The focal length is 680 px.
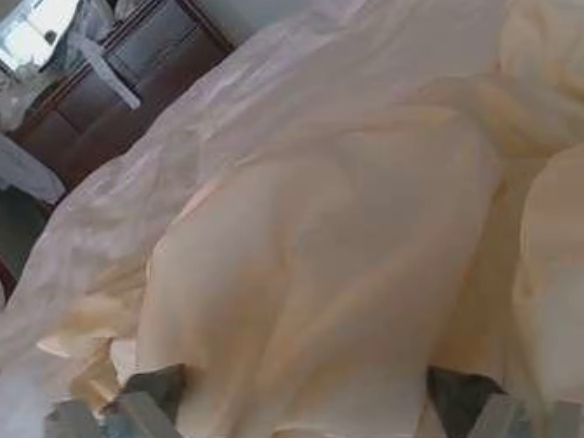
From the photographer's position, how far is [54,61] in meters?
3.021

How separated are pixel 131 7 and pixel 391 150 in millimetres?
2924

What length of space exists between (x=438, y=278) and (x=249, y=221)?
0.073 m

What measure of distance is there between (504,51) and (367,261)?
0.672 feet

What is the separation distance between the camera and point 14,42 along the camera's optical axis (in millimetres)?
3302

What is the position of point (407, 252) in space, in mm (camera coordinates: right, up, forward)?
(41, -12, 244)

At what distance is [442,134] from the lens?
28.6 cm

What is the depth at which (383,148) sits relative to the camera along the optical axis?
28.2 centimetres

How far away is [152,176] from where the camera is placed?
42.60 inches

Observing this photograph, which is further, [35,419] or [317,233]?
[35,419]

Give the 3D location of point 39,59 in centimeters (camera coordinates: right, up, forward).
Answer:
(-118.0, 74.2, 314.3)

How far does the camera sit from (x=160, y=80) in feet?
9.895

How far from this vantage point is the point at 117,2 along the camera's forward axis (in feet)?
10.340

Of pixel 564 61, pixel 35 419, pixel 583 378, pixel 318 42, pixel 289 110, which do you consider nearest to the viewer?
pixel 583 378

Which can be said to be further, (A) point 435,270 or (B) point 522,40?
(B) point 522,40

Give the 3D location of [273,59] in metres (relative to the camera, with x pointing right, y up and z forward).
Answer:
(-0.031, 0.262, 1.126)

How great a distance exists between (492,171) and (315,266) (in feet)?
0.283

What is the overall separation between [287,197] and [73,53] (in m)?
2.941

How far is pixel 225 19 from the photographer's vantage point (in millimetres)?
3429

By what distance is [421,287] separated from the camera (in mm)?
236

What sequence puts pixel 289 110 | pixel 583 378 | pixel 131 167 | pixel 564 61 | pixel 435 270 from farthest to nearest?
pixel 131 167 > pixel 289 110 > pixel 564 61 > pixel 435 270 > pixel 583 378

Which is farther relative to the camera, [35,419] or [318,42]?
[318,42]

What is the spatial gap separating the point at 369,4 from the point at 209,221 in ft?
2.503
